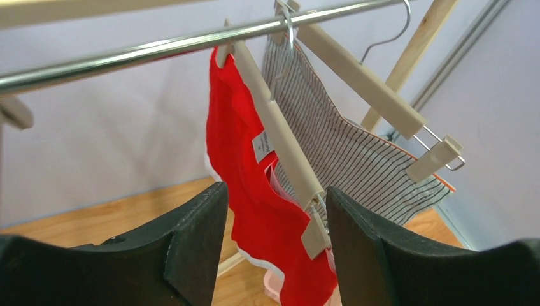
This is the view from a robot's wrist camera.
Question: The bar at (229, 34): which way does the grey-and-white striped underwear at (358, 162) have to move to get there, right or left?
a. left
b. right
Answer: a. left

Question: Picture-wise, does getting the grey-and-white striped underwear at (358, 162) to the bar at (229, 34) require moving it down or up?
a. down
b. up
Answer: b. up

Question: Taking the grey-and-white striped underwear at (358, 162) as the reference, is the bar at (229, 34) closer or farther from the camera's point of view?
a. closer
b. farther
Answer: a. closer

